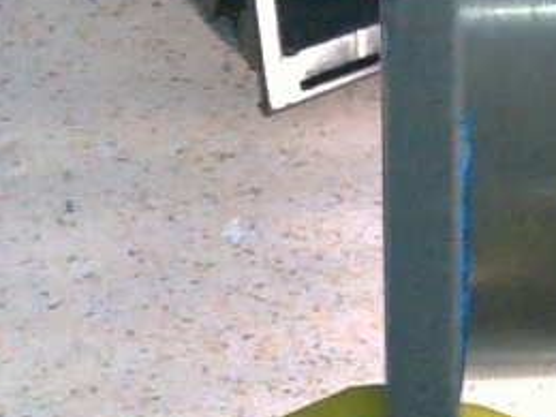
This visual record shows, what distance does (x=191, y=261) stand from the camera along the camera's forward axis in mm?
341

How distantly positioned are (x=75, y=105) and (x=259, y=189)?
3.13 inches

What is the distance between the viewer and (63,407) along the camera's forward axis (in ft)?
1.057

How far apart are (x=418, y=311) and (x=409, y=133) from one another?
0.011m

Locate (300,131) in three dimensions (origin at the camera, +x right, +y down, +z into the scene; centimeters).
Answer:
(1.0, -3.3, 36.0)

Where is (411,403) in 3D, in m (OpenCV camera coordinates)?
(0.008, 0.012, 0.052)

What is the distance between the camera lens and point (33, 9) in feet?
1.134

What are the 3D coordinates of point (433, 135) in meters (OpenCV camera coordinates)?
(0.009, -0.004, 0.050)

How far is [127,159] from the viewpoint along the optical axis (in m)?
0.343

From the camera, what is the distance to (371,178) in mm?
362

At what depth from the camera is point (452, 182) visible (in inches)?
1.97

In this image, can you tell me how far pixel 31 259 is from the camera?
32.9 centimetres

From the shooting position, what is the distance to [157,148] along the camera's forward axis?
0.346 metres

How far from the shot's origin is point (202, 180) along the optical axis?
13.67 inches
